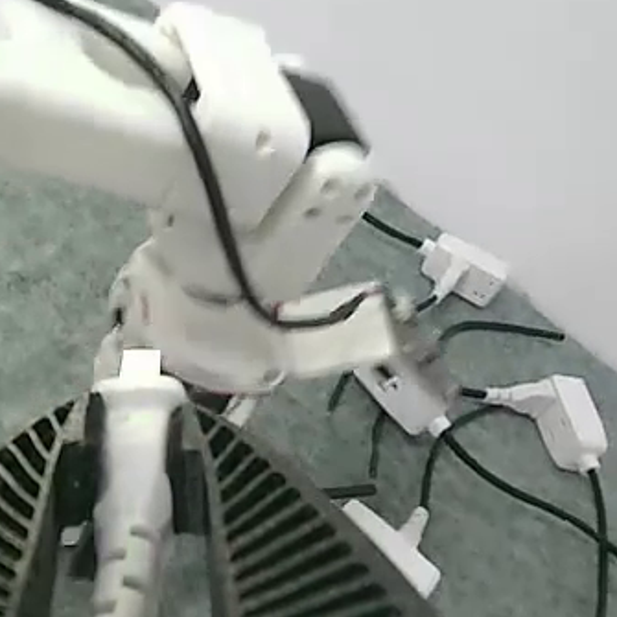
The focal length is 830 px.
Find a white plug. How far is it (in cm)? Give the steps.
Position in the image: (463, 267)
Opposite edges: (425, 257), (496, 292)
Size in pixels = √((496 - 425)² + (292 - 257)²) = 79 px
True size ≈ 5.2 cm
Distance = focal length · true size / size in pixels = 830 · 5.2 / 79 = 54.6 cm
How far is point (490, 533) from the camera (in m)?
0.422
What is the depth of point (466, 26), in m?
0.550
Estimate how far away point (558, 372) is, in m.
0.537
